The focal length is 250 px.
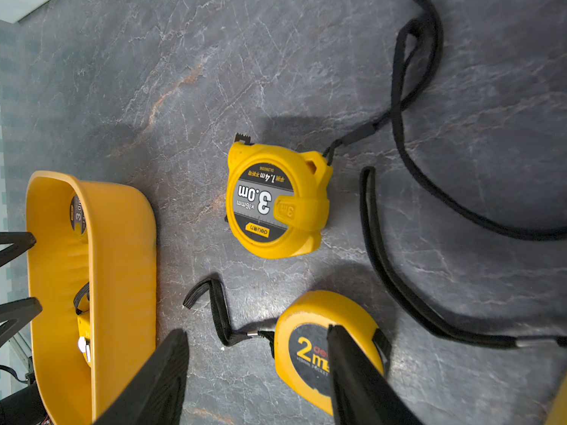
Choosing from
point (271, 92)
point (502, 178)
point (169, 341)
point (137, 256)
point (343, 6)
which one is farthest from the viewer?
point (137, 256)

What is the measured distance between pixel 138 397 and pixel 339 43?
16.8cm

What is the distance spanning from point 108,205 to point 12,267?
623 millimetres

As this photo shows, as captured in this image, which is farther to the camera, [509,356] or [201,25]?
[201,25]

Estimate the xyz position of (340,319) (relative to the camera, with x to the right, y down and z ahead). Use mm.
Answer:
(26, 48, 128)

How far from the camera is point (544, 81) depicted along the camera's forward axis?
0.108 metres

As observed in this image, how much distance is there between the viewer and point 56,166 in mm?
356

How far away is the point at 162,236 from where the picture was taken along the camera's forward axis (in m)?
0.235

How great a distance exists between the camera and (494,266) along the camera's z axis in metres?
0.121

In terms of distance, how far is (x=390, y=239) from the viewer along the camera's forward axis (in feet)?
0.458

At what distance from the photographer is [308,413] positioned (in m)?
0.173

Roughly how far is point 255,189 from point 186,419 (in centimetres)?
23.2

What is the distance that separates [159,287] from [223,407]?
0.374 ft

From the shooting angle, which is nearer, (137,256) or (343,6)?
(343,6)

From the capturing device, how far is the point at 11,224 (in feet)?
1.682

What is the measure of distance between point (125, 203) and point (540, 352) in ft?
0.881

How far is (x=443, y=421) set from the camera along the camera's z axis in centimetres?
13.6

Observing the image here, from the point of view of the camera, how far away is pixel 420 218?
0.434ft

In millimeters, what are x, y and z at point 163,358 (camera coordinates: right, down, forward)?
(-37, 42, 76)

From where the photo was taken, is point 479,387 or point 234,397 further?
point 234,397

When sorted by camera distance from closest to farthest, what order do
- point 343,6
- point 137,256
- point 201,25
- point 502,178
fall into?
point 502,178 < point 343,6 < point 201,25 < point 137,256

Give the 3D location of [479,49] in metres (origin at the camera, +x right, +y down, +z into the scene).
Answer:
(0.082, -0.065, 0.116)

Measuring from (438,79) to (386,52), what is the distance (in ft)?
0.089
